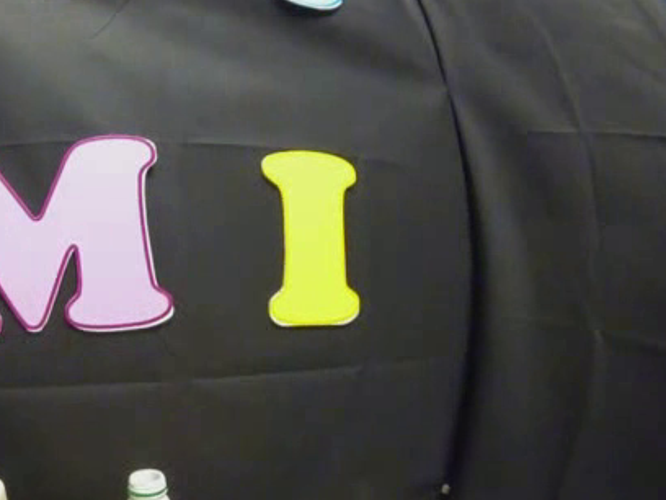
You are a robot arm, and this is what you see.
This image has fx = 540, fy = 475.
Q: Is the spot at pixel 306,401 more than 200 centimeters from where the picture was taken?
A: No.
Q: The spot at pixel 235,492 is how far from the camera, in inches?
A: 30.2 inches.
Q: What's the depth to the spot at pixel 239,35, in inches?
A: 35.0 inches.
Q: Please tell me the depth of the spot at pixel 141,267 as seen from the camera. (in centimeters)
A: 72.2 centimeters.
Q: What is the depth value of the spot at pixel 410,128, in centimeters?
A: 106.2 centimeters.
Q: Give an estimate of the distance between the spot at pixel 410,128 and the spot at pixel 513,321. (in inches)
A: 17.7 inches.
